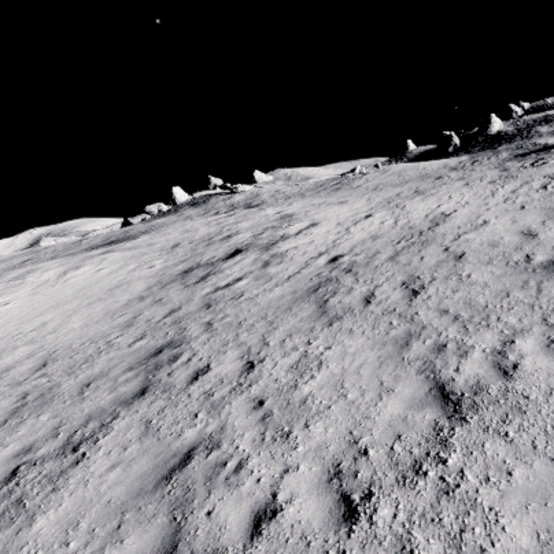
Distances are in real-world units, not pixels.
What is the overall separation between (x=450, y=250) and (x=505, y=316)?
14.1 feet

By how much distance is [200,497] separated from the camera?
6.15m

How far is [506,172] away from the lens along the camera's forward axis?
20.3 metres

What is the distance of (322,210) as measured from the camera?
79.3 feet

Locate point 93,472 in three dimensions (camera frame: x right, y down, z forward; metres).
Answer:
(-2.74, 2.99, 7.37)

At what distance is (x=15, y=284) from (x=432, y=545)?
18.0 metres

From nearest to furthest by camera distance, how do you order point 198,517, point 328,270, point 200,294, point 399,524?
point 399,524 < point 198,517 < point 328,270 < point 200,294

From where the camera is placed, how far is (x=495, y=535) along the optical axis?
4291mm

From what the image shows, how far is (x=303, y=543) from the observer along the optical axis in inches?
196

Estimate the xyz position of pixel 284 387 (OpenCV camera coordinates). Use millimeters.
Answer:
(183, 1953, 7949)

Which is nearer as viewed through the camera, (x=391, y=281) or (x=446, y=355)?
(x=446, y=355)

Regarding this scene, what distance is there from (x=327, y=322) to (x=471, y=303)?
3135mm

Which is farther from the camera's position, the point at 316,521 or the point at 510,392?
the point at 510,392

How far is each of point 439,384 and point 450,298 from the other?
306 cm

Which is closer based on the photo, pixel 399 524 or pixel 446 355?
pixel 399 524

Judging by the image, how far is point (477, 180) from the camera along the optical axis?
66.5 ft

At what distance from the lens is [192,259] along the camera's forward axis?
18210 millimetres

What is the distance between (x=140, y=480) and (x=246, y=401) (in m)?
1.96

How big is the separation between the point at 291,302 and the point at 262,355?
99.7 inches

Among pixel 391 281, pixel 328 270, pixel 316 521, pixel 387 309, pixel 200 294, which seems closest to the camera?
pixel 316 521

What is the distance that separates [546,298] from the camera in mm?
7975

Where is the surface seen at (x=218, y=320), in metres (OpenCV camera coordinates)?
(-1.42, 1.09, 11.69)

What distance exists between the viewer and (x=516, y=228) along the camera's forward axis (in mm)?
11944
